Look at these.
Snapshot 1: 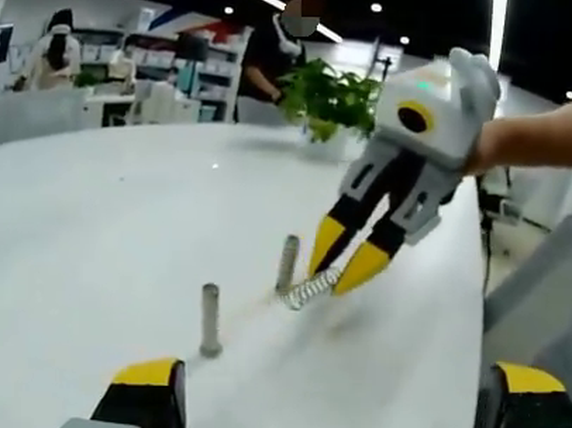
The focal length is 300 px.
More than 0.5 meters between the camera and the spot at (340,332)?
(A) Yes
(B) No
B

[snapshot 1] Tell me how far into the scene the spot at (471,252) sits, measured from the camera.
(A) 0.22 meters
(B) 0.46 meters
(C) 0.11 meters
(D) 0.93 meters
B

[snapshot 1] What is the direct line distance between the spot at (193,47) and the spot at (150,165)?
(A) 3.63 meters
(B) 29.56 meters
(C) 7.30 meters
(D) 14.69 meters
A

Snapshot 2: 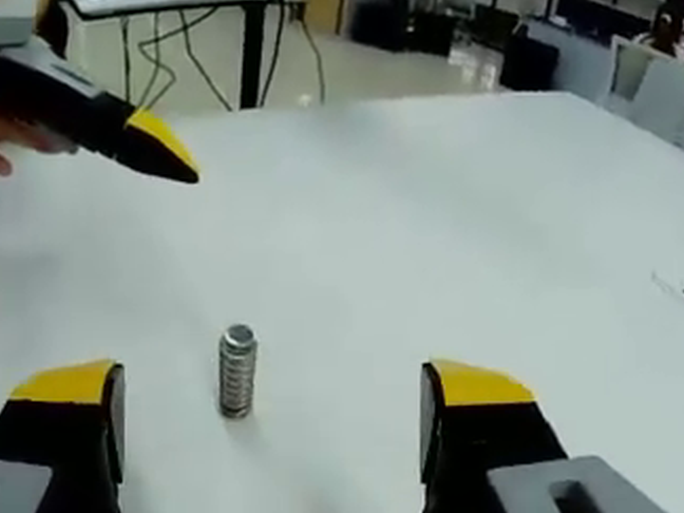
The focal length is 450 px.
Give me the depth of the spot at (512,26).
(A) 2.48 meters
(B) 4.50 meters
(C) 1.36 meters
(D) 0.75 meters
B

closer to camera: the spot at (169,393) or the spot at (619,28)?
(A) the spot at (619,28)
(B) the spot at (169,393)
B

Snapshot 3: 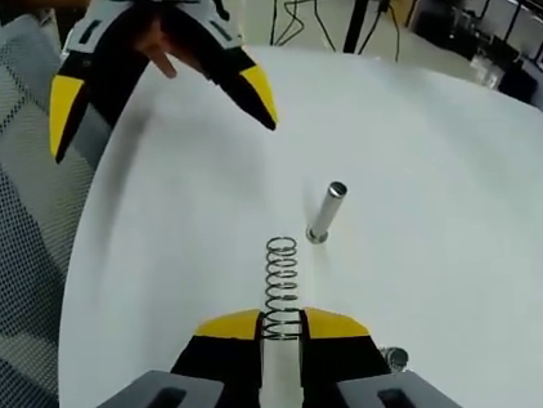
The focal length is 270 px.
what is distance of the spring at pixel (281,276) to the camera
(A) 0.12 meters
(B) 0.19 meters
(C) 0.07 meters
B

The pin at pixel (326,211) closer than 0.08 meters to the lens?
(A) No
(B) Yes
A

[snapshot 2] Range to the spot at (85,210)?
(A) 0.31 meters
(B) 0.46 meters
A

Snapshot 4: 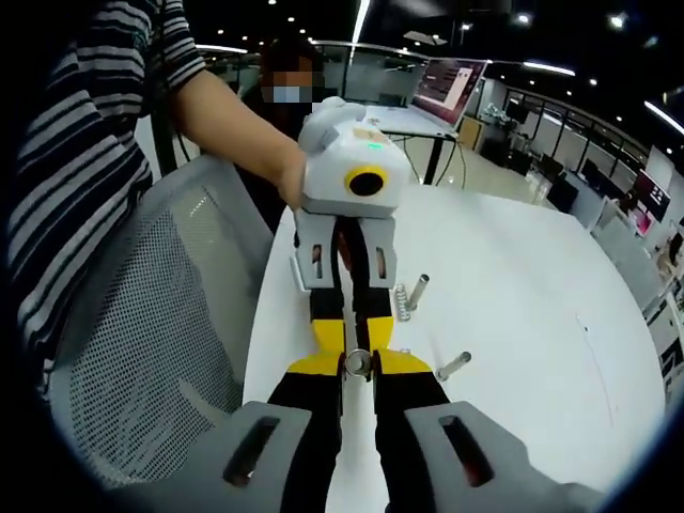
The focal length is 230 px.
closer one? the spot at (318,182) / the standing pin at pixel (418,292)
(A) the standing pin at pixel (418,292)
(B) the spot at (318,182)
B

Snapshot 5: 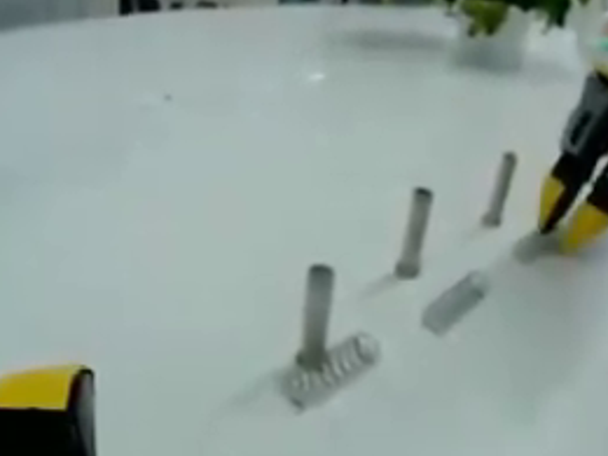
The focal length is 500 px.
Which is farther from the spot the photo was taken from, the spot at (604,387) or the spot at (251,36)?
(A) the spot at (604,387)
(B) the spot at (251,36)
B

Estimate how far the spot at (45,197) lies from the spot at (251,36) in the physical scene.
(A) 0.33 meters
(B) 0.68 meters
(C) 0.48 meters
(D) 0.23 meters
B

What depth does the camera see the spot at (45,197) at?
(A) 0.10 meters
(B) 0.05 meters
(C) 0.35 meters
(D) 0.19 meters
C

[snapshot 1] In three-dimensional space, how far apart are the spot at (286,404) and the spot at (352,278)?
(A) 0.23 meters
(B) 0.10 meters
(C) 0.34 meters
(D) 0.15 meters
B

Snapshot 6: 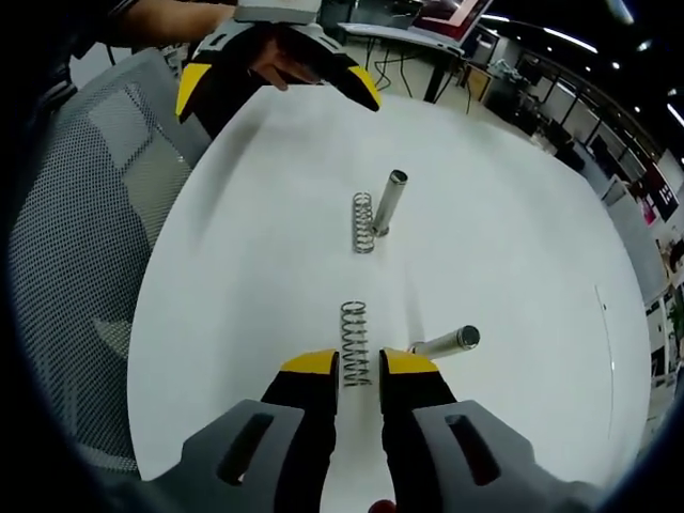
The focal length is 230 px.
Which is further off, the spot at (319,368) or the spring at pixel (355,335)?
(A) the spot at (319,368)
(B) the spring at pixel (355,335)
B

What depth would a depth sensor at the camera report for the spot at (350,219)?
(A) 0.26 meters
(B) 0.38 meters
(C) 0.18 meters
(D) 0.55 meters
C

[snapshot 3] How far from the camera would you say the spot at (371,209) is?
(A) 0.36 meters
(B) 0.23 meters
B

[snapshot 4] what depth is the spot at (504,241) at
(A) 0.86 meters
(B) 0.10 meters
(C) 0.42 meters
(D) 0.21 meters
C

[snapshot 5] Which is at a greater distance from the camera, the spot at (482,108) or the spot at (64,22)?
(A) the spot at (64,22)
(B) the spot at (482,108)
A

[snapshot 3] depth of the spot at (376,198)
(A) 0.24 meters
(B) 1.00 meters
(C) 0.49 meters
A

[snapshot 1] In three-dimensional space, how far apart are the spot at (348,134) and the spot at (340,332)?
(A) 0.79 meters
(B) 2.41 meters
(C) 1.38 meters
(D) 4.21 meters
A

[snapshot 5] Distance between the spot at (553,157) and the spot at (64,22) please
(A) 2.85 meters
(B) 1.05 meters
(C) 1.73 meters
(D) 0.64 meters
B

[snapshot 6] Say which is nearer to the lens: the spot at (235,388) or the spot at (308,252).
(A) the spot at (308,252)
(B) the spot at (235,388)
B

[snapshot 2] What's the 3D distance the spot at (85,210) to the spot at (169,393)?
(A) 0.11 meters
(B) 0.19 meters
B

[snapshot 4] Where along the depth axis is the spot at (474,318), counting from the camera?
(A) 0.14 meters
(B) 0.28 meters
B

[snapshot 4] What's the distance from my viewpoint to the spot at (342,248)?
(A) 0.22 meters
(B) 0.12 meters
A

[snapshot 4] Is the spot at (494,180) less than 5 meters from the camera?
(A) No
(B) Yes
B

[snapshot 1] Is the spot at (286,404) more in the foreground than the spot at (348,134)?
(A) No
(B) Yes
B

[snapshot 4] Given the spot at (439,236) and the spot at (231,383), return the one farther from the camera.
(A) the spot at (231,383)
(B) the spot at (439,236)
B

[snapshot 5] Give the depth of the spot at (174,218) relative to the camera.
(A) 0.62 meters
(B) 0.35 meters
B

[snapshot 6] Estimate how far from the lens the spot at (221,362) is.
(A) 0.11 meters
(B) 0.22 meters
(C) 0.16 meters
A

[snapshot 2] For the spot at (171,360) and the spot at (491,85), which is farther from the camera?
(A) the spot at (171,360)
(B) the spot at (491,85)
B

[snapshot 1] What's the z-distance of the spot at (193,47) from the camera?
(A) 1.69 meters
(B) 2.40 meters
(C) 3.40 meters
C

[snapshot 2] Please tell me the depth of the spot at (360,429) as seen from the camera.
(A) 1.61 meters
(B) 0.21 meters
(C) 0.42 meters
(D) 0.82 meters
B

